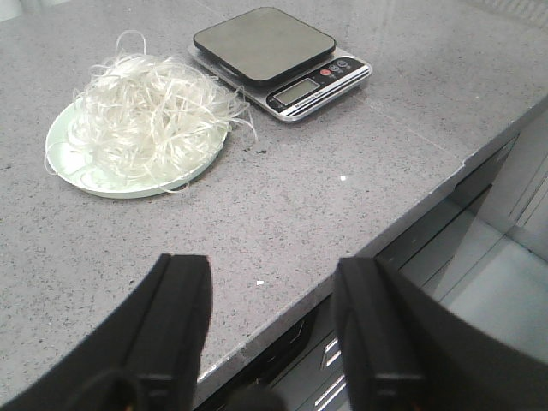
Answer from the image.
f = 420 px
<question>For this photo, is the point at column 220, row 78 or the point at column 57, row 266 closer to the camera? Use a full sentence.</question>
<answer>Between the point at column 220, row 78 and the point at column 57, row 266, the one more in the foreground is the point at column 57, row 266.</answer>
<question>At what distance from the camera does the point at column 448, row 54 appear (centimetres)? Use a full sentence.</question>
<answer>The point at column 448, row 54 sits 56.0 centimeters from the camera.</answer>
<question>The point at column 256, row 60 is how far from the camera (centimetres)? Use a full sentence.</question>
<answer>The estimated depth of the point at column 256, row 60 from the camera is 49.0 centimeters.</answer>
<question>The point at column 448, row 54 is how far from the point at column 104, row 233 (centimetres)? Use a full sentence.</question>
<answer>The vector from the point at column 104, row 233 to the point at column 448, row 54 has a length of 47.6 centimeters.</answer>
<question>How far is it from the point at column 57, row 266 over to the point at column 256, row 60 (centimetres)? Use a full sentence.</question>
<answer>The distance of the point at column 57, row 266 from the point at column 256, row 60 is about 30.0 centimeters.</answer>
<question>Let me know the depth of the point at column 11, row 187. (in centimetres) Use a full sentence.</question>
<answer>Along the camera's viewing axis, the point at column 11, row 187 is 41.0 centimeters out.</answer>
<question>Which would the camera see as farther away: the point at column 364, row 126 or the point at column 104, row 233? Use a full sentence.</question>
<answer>Of the point at column 364, row 126 and the point at column 104, row 233, the one farther from the camera is the point at column 364, row 126.</answer>
